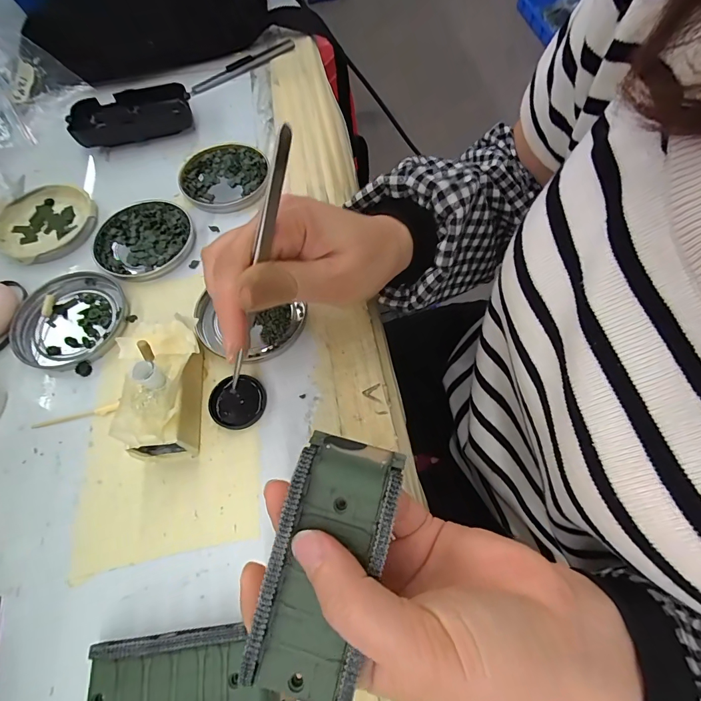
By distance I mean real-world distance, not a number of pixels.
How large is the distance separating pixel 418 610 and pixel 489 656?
24mm

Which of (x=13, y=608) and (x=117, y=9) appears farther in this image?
(x=117, y=9)

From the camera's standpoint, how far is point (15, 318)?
283 mm

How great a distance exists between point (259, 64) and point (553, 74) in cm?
32.7

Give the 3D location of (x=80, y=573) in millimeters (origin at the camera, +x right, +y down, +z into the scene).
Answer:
(-151, 125, 214)

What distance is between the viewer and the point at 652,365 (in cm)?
15.3

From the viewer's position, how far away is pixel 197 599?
0.677ft

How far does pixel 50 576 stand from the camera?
0.702 ft

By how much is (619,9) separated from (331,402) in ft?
0.849

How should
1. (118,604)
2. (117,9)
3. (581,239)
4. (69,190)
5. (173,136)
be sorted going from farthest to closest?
(117,9) > (173,136) > (69,190) > (118,604) > (581,239)

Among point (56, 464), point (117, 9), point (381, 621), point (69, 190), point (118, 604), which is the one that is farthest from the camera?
point (117, 9)

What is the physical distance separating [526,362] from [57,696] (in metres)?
0.296

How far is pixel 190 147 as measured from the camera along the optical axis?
37.2 cm

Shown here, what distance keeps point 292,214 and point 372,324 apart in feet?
0.368

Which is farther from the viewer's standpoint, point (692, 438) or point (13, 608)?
point (13, 608)

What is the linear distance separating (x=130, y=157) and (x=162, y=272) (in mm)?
161

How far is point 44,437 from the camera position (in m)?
0.249

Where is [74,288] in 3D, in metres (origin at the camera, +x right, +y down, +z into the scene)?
(-0.217, -0.048, 0.300)

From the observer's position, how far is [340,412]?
25.1 centimetres

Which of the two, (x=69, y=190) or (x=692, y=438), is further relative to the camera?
(x=69, y=190)

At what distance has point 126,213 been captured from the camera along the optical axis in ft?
1.062

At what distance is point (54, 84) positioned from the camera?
40.8 centimetres

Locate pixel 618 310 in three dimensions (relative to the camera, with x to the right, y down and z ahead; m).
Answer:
(0.114, -0.017, 0.164)
